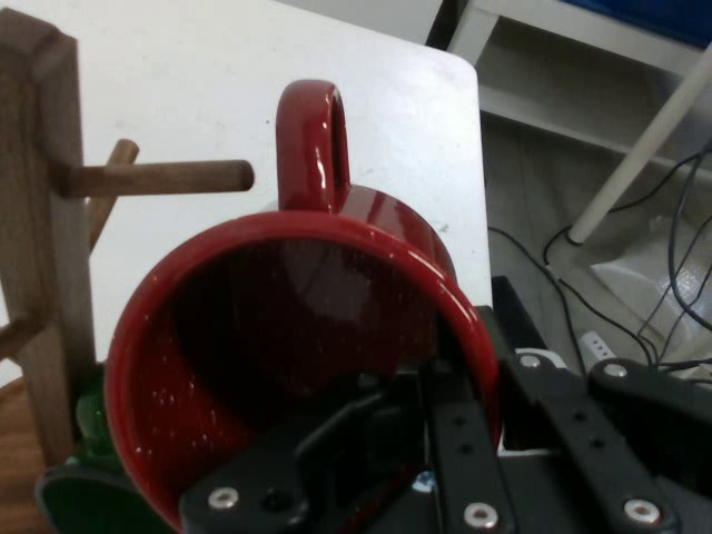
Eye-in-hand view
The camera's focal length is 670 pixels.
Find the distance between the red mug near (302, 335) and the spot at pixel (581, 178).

It's about 58.9 in.

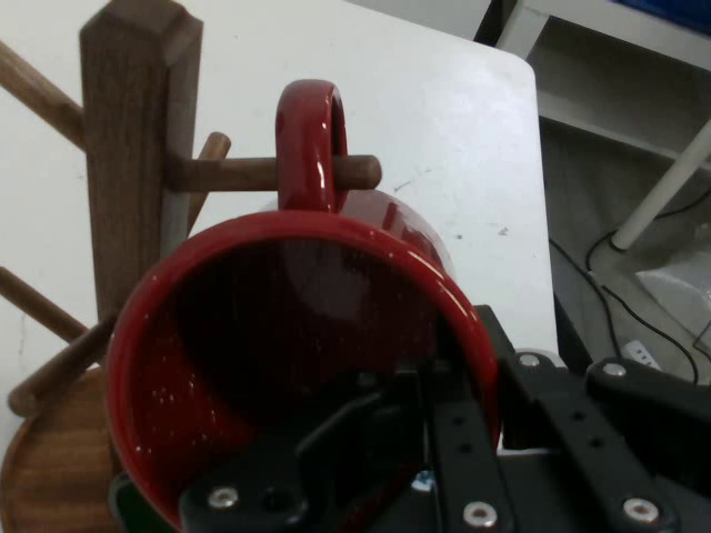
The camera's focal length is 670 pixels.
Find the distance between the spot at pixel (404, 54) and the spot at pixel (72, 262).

It's about 16.2 in.

